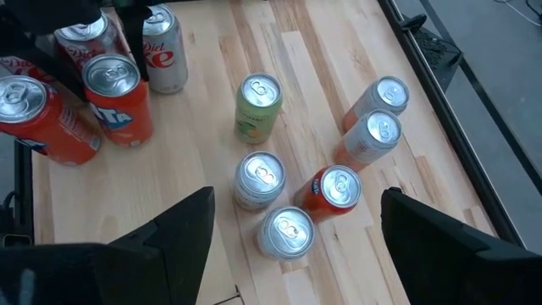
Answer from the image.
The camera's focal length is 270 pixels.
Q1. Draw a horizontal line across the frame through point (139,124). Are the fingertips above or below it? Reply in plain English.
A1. The fingertips appear below point (139,124) in the frame.

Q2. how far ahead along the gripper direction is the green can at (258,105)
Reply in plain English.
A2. Still 273 millimeters.

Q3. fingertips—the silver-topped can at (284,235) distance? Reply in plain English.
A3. Roughly 220 millimeters.

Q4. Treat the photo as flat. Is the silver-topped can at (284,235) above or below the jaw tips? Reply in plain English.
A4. The silver-topped can at (284,235) appears below the jaw tips in the photo.

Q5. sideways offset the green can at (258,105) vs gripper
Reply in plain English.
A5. About 34 millimeters to the left, I think.

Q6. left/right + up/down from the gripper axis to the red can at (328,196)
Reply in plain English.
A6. Move 55 millimeters to the right and 113 millimeters down.

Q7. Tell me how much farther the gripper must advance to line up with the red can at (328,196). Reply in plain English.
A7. Something like 204 millimeters.

